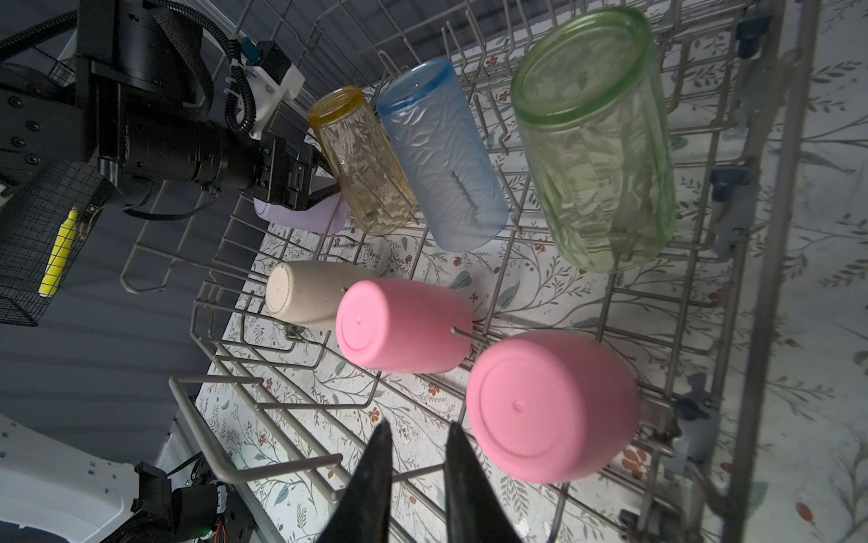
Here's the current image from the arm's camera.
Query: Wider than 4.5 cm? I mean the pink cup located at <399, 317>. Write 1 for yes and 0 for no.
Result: 1
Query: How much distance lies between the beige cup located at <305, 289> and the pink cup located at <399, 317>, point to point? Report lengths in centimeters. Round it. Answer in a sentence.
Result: The 3D distance between the beige cup located at <305, 289> and the pink cup located at <399, 317> comes to 12 cm.
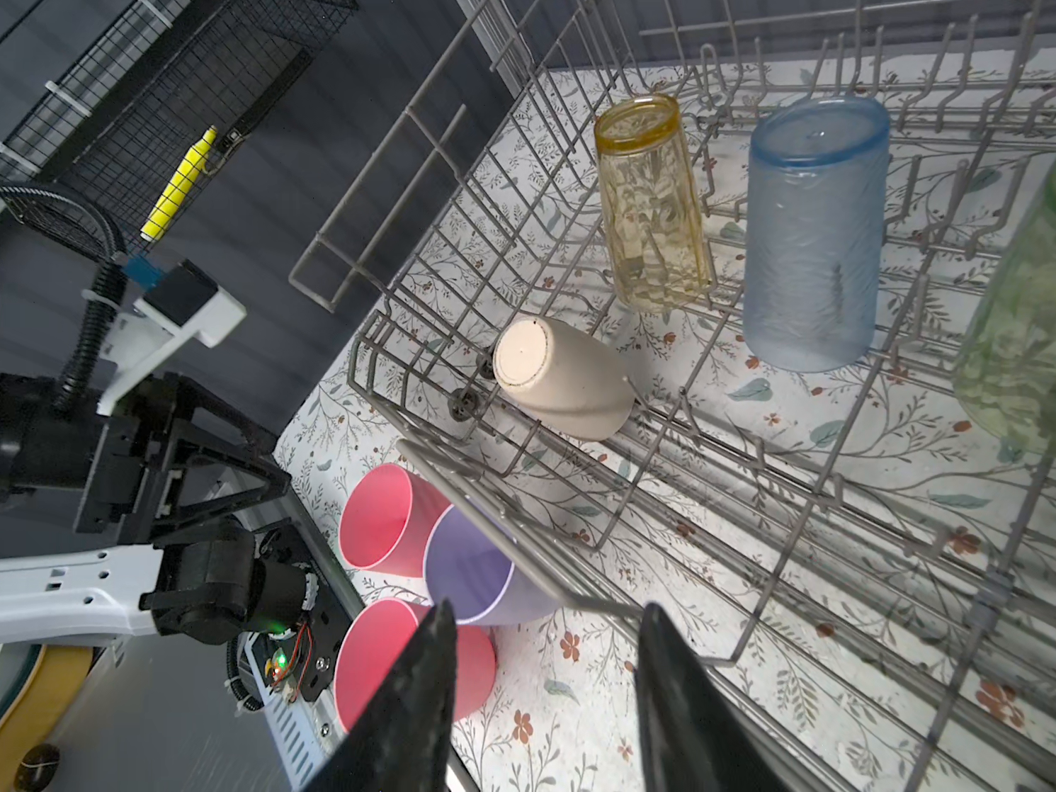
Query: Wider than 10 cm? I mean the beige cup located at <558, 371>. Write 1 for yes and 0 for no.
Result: 0
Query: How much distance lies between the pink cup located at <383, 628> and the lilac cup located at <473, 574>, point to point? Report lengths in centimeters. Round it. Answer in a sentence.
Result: The 3D distance between the pink cup located at <383, 628> and the lilac cup located at <473, 574> comes to 8 cm.
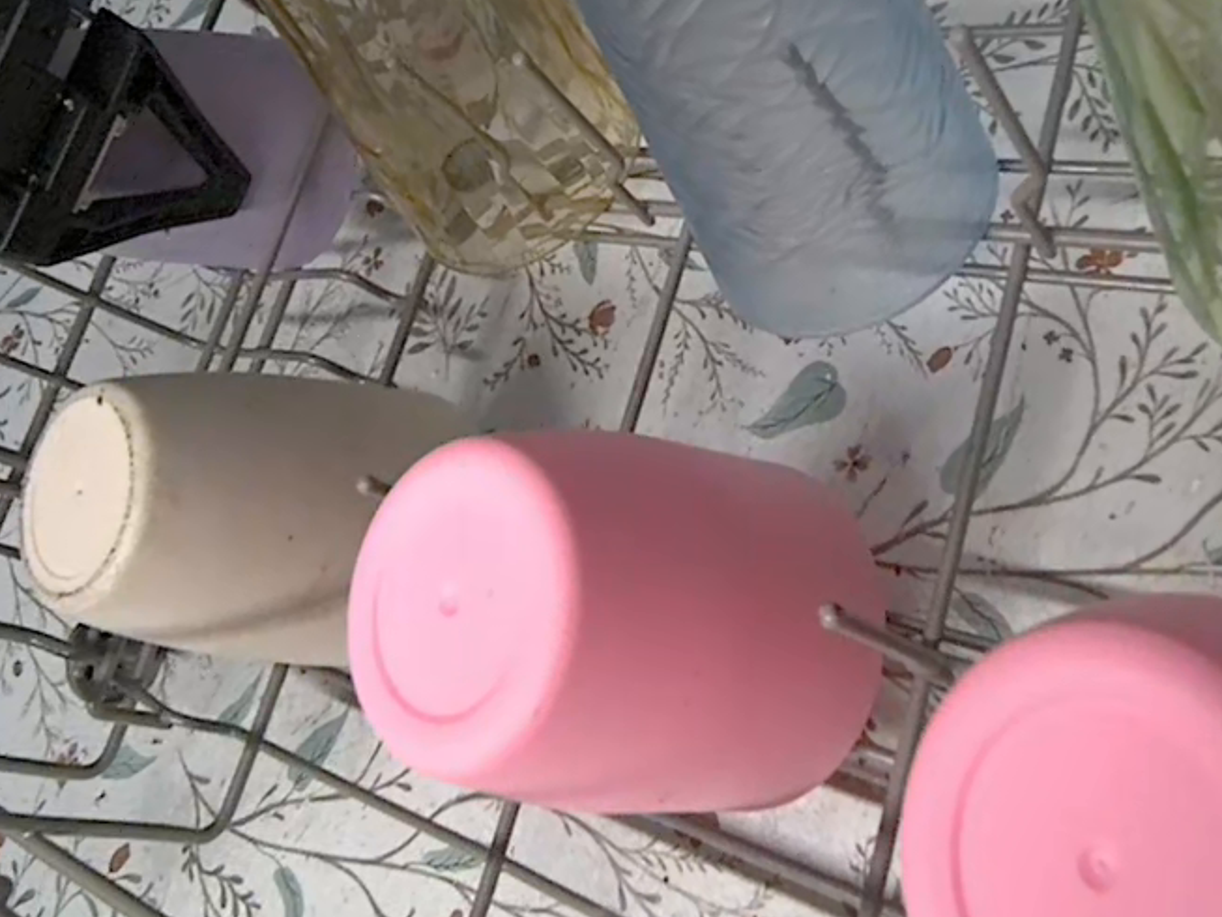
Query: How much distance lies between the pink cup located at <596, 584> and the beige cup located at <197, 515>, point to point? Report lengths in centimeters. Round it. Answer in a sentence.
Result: The 3D distance between the pink cup located at <596, 584> and the beige cup located at <197, 515> comes to 13 cm.
